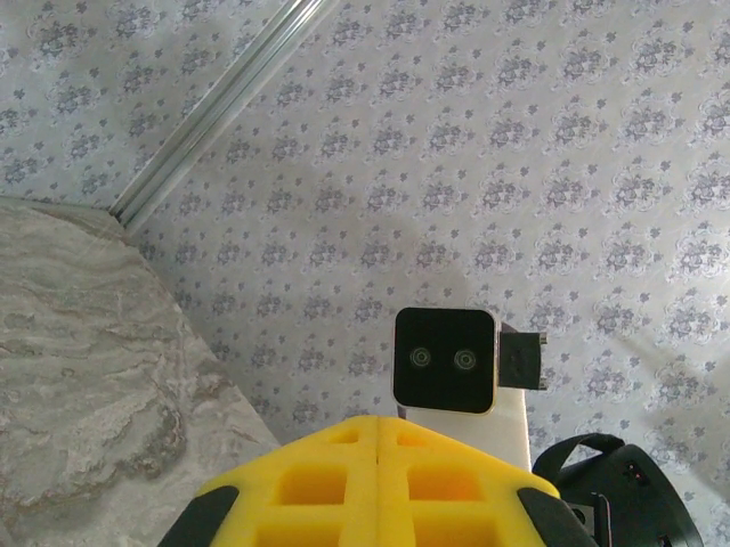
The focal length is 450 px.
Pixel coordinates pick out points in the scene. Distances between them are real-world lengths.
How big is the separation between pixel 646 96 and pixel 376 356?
519 millimetres

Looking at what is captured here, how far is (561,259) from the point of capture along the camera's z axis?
619 millimetres

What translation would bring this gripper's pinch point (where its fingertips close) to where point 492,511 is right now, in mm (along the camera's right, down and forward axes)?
(15, -4, -35)

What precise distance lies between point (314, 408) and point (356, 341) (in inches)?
5.35

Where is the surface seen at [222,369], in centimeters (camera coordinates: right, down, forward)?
(-23.2, 15.0, 70.1)

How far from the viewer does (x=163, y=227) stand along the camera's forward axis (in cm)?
80.6

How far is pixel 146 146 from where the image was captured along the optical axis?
0.734 m

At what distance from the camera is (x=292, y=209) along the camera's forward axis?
2.407 feet

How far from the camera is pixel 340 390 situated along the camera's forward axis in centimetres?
71.8

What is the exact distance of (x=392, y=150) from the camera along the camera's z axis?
0.683 m

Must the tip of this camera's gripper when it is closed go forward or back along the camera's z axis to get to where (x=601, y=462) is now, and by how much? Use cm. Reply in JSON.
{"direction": "forward", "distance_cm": 13.1}

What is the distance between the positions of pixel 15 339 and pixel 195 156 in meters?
0.415

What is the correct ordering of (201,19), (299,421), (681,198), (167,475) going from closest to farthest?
(167,475) → (681,198) → (201,19) → (299,421)

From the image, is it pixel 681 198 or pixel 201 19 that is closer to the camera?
pixel 681 198

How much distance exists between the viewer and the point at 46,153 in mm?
614

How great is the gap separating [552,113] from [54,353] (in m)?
0.692

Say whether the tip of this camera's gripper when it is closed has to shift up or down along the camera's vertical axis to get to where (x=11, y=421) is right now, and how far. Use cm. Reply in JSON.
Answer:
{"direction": "down", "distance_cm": 10.3}

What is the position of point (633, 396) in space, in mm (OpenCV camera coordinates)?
(355, 165, 599)

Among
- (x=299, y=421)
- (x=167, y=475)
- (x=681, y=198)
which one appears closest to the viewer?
(x=167, y=475)

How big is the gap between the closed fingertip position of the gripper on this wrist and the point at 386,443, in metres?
0.018

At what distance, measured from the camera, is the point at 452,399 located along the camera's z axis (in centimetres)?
17.5

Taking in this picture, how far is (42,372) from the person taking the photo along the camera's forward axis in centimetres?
47.0

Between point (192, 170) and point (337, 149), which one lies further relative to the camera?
point (192, 170)

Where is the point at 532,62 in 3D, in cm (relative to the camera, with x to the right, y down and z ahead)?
(22.6, -29.7, 62.2)

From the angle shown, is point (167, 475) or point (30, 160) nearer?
point (167, 475)

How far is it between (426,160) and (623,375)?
409 mm

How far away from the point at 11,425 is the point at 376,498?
1.632 feet
